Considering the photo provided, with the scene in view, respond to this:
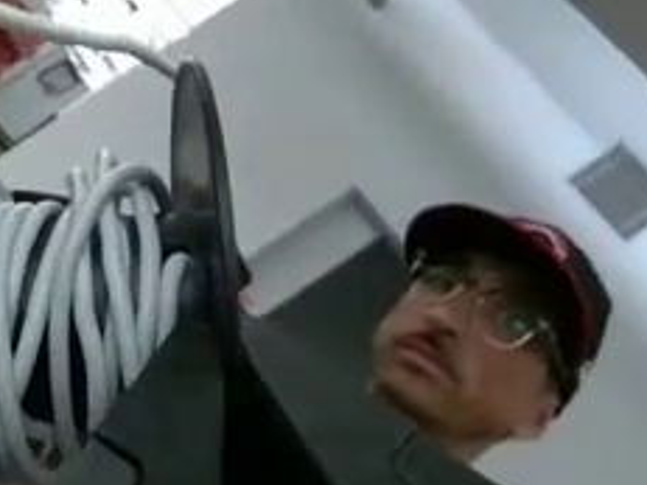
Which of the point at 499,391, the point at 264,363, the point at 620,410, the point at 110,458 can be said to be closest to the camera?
the point at 110,458

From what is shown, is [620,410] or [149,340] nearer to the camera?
[149,340]

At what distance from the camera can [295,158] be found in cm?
367.4

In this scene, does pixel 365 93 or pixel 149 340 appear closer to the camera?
pixel 149 340

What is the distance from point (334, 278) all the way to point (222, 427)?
356.6 centimetres

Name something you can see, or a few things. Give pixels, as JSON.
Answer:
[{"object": "red cap", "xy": [550, 253]}]

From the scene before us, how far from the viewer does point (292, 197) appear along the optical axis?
11.935 feet

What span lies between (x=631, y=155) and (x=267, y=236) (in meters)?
1.355

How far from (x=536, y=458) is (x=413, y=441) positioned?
3.389 meters

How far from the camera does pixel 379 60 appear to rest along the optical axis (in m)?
3.742

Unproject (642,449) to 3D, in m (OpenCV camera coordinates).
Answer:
(1.023, 0.679, 3.301)

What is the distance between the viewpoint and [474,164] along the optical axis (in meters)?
3.622

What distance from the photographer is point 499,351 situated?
0.843 meters

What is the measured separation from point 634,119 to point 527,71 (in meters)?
0.412

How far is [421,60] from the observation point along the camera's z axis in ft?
12.241

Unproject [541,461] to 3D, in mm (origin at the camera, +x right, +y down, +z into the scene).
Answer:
(711, 733, 3312)

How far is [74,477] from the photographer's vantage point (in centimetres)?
6.4

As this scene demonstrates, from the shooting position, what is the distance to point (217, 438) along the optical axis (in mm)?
74
